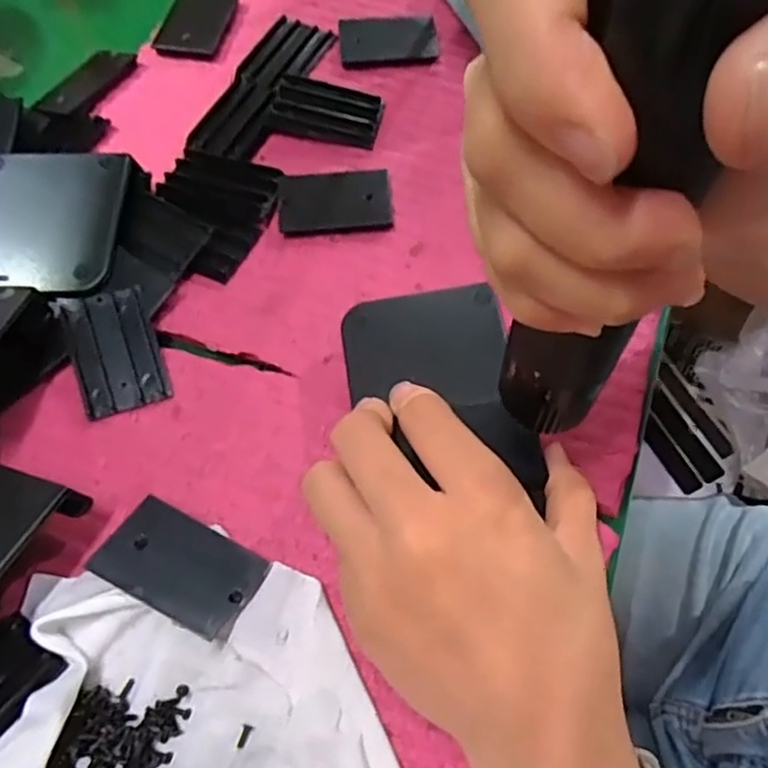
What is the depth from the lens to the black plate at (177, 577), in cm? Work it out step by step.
Edge pixels: (117, 527), (246, 606)
Actual size across the view ≈ 5.8 cm
Size in the image = sqrt((246 - 117)^2 + (606 - 527)^2) = 151 px
Focal length ≈ 660 px
Depth = focal length * actual size / size in the image = 660 * 5.8 / 151 = 25.4 cm
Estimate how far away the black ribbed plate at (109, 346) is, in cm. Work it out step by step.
Edge pixels: (98, 292), (131, 411)
Actual size across the view ≈ 5.4 cm
Size in the image = sqrt((131 - 98)^2 + (411 - 292)^2) = 123 px
Depth = focal length * actual size / size in the image = 660 * 5.4 / 123 = 29.0 cm
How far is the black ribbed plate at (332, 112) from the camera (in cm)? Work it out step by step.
Edge pixels: (271, 101), (381, 122)
Actual size across the view ≈ 6.0 cm
Size in the image = sqrt((381 - 271)^2 + (122 - 101)^2) = 112 px
Depth = focal length * actual size / size in the image = 660 * 6.0 / 112 = 35.4 cm
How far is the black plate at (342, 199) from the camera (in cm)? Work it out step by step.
Edge pixels: (277, 208), (392, 199)
Actual size across the view ≈ 5.8 cm
Size in the image = sqrt((392 - 277)^2 + (208 - 199)^2) = 115 px
Depth = focal length * actual size / size in the image = 660 * 5.8 / 115 = 33.3 cm
